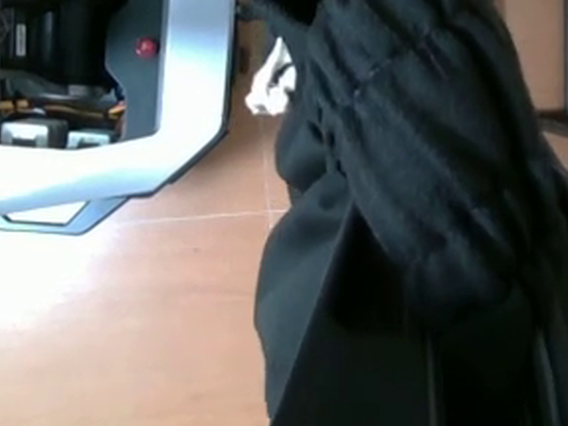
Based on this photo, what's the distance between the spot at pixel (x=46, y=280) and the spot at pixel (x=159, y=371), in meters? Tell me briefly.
Estimated: 0.27 m.
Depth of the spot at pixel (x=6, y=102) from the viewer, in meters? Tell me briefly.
Around 1.15 m.
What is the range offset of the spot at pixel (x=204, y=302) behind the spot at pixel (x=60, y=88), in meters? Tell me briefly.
0.27 m farther.
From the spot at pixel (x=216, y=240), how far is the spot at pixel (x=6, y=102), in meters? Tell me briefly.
I get 0.43 m.
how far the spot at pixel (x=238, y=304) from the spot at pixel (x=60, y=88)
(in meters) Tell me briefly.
Looks like 0.52 m.
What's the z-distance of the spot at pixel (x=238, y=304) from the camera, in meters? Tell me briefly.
Estimated at 1.31 m.
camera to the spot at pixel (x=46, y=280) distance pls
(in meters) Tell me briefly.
It's roughly 1.31 m from the lens.
